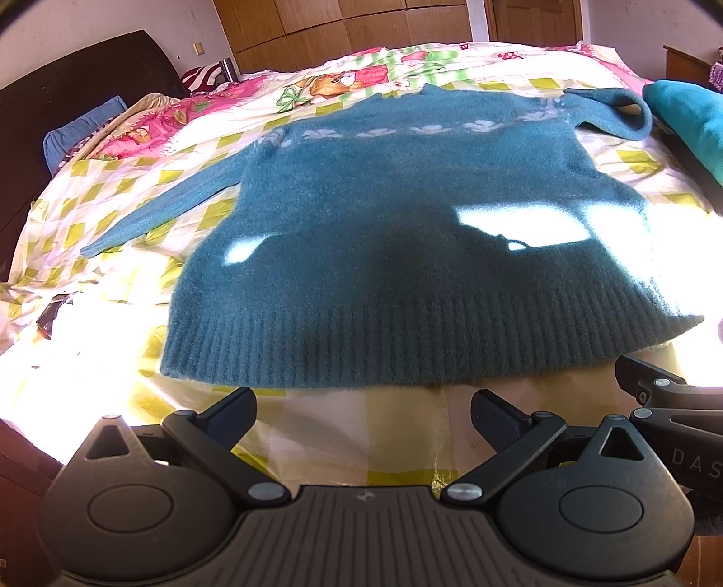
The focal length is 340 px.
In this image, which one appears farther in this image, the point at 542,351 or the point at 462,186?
the point at 462,186

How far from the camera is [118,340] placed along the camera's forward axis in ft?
0.830

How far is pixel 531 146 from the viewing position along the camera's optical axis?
320mm

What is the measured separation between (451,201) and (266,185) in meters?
0.218

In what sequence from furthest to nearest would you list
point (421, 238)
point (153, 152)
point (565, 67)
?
point (153, 152)
point (565, 67)
point (421, 238)

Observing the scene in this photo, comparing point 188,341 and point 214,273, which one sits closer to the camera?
point 188,341

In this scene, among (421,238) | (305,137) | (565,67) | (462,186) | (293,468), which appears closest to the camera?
(293,468)

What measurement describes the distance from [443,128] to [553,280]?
0.289m

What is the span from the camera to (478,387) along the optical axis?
0.184 meters

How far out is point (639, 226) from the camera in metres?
0.199

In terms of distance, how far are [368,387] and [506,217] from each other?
0.163 metres

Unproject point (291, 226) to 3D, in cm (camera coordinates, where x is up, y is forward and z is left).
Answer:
(7.4, 27.5, 6.2)

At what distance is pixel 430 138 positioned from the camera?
0.362m

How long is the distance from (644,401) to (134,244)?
1.751 feet

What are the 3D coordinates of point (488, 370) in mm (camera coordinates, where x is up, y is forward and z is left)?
(-33, 184, -71)

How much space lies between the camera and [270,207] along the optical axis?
1.041ft

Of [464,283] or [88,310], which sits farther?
[88,310]

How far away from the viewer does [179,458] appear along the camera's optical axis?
0.259 ft

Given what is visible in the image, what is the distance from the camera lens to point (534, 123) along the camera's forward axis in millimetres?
332

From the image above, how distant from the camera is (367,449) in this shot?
0.170 m

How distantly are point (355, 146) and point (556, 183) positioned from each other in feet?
0.758

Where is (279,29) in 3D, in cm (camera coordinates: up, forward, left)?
(192.9, 162.2, 57.4)

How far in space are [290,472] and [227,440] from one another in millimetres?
63
